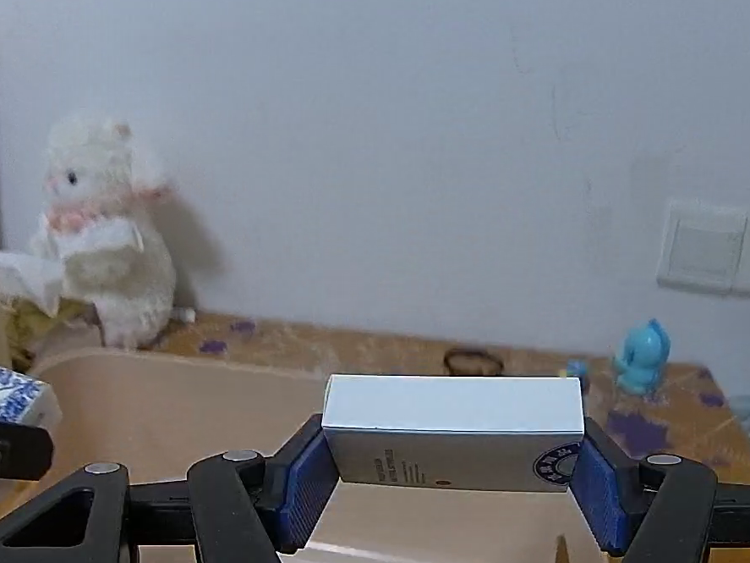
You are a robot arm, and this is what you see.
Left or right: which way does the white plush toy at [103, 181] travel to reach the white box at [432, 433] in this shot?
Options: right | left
right
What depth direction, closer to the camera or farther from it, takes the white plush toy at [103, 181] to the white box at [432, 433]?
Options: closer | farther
closer
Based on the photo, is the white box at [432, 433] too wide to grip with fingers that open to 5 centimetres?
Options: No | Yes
No
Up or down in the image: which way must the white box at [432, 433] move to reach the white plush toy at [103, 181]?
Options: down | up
up
